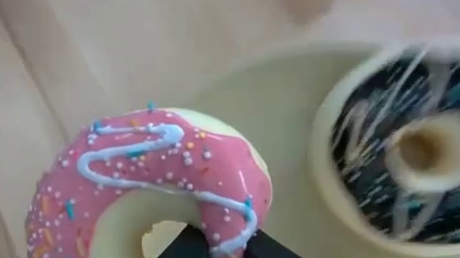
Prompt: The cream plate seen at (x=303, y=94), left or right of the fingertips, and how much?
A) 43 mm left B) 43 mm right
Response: B)

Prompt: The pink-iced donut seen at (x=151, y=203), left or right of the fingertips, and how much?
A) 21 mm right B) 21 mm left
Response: B)

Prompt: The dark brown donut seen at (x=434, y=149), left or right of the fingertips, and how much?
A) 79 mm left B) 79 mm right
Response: B)

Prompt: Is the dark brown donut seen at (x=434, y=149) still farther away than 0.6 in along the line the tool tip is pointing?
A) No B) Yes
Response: B)

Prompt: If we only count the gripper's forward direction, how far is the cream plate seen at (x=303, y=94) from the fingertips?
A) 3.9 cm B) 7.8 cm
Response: B)

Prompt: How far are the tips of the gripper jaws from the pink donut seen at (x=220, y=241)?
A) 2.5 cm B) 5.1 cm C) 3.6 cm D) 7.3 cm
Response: A)

